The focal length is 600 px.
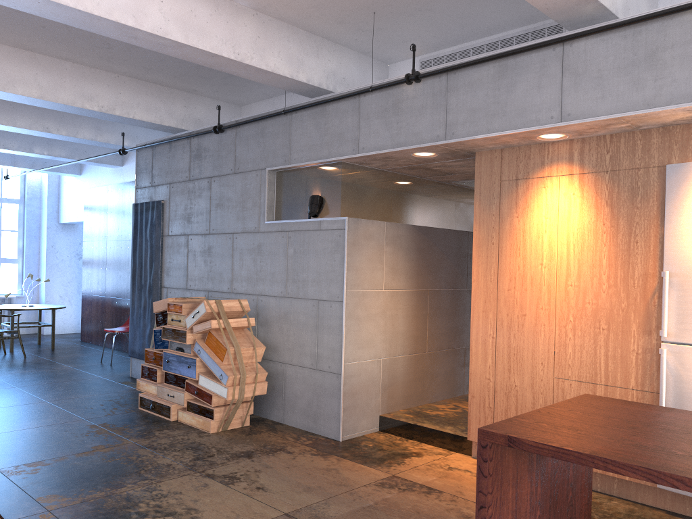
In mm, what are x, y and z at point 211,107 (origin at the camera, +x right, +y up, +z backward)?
(-2232, 2302, -8326)

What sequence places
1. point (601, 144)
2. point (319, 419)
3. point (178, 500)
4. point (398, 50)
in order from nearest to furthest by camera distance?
1. point (178, 500)
2. point (601, 144)
3. point (319, 419)
4. point (398, 50)

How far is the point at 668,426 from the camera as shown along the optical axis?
2.77m

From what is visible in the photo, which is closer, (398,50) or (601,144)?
(601,144)

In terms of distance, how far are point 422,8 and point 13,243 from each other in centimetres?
1170

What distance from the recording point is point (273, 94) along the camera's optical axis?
26.4 feet

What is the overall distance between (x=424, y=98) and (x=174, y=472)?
3.68m

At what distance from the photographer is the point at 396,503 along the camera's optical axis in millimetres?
4227

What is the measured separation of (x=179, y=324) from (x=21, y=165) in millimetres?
7815

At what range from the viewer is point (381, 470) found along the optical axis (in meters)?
4.93

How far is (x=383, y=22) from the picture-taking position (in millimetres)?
5615

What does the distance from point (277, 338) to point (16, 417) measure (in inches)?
112

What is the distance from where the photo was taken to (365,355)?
5.94m

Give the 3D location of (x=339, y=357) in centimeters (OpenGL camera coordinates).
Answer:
(-31, -82, -574)

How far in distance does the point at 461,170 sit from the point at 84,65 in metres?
4.62

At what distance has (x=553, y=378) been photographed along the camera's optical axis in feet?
15.7

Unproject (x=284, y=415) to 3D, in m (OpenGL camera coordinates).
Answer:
(-0.91, -1.50, -6.29)

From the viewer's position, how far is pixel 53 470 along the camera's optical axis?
4710 mm

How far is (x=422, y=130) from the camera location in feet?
16.7

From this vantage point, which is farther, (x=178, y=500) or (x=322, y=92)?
(x=322, y=92)

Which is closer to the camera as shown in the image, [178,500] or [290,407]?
[178,500]

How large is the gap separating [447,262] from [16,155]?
31.0 ft

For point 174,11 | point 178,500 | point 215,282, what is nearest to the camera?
point 178,500
